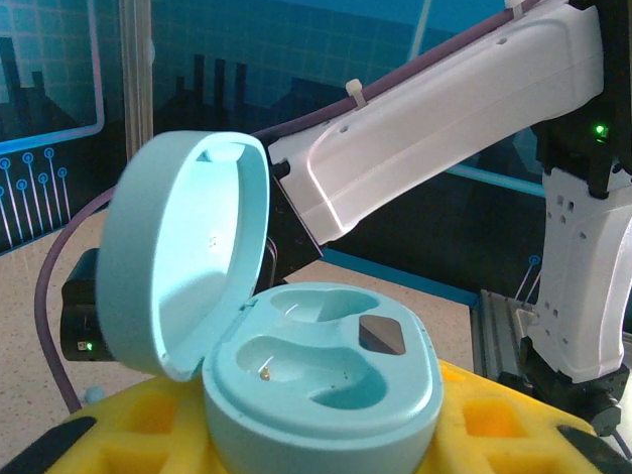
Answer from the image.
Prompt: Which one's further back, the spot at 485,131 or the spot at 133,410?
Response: The spot at 485,131.

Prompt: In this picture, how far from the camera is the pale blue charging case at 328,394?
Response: 2.7 inches.

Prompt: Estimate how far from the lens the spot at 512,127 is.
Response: 8.4 inches.

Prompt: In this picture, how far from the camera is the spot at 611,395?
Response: 13.9 inches.

